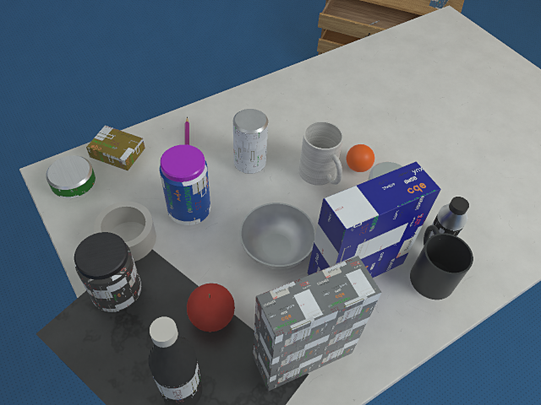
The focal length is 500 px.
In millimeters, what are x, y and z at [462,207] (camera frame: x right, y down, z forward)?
(322, 9, 847)

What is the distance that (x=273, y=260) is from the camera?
0.894m

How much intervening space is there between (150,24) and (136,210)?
82.24 inches

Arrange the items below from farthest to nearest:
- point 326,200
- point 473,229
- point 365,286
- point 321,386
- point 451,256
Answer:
point 473,229
point 451,256
point 321,386
point 326,200
point 365,286

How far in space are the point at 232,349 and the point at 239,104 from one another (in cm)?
56.9

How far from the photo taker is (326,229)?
0.740m

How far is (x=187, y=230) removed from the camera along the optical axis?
0.929m

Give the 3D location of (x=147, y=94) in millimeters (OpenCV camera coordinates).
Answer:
(-579, -507, 2373)

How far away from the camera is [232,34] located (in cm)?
268.6

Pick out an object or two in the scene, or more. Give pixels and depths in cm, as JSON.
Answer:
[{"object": "box", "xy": [116, 148], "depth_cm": 100.1}, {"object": "bowl", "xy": [277, 235], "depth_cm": 92.6}, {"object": "can", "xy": [250, 140], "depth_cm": 93.5}]

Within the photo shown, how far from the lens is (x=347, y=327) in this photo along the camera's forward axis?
684 millimetres

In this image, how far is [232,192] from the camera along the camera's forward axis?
3.237ft

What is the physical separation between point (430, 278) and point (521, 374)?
1.089m

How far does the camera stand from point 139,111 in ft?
7.557

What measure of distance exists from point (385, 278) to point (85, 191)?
580 millimetres

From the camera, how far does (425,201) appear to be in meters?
0.740

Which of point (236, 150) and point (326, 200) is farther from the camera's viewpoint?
point (236, 150)

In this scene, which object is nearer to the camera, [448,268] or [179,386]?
[179,386]
